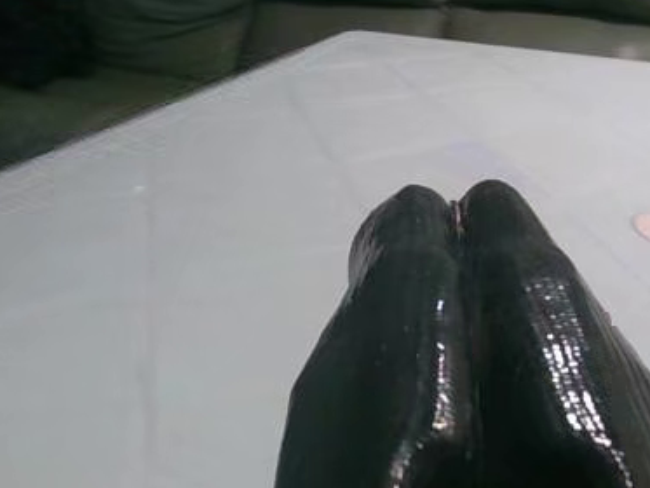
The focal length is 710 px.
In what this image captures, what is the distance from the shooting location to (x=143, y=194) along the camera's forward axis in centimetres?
41.6

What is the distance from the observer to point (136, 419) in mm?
252

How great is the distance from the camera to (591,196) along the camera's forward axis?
408 mm

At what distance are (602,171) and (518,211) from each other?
38.9 cm

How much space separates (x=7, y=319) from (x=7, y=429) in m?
0.07

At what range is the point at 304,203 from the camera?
40.2cm

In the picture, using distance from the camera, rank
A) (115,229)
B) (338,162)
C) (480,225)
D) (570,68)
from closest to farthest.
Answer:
(480,225) < (115,229) < (338,162) < (570,68)

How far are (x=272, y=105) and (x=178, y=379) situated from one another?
338mm

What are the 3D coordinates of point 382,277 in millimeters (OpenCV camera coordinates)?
(6, 3, 72)

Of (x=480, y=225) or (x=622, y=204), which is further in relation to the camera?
(x=622, y=204)

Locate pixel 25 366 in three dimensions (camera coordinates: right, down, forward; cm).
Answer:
(-11.0, 4.5, 27.9)

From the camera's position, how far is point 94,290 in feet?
1.07

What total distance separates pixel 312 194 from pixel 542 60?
18.43 inches

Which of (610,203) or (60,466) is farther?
(610,203)

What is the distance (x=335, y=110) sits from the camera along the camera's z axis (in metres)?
0.55

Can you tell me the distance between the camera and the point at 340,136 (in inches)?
19.67

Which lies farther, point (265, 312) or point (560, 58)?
point (560, 58)

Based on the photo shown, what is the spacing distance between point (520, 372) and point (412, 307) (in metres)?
0.01

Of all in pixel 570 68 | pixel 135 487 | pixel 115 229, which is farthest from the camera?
pixel 570 68

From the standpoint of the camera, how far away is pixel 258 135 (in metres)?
0.50

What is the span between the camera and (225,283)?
1.072 ft

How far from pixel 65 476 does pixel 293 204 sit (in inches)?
7.95

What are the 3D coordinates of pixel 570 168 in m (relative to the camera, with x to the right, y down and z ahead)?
(0.160, -0.049, 0.448)
